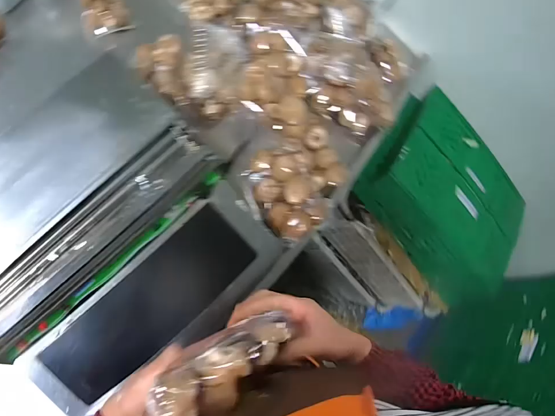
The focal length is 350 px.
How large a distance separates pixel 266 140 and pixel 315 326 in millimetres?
447

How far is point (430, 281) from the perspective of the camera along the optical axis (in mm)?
1124

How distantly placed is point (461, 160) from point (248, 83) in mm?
750

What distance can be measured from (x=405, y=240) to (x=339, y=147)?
46.9cm

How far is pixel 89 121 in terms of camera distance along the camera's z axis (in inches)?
18.62

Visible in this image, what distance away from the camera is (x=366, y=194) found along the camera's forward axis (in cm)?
102.9

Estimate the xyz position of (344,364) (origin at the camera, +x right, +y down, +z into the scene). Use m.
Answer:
(0.087, 0.184, 0.384)

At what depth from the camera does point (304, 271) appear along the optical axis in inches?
62.66

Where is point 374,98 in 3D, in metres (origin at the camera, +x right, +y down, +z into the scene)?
(0.238, -0.244, 0.781)

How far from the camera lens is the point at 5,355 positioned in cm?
38.1

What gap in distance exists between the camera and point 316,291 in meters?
1.592

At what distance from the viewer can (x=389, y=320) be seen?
1627 millimetres

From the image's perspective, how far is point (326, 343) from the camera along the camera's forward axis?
37.3 cm

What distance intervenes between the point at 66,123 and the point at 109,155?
3.51 inches

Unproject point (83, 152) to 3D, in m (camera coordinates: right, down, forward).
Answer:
(-0.288, -0.078, 0.466)

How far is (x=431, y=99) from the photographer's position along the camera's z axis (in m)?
0.986
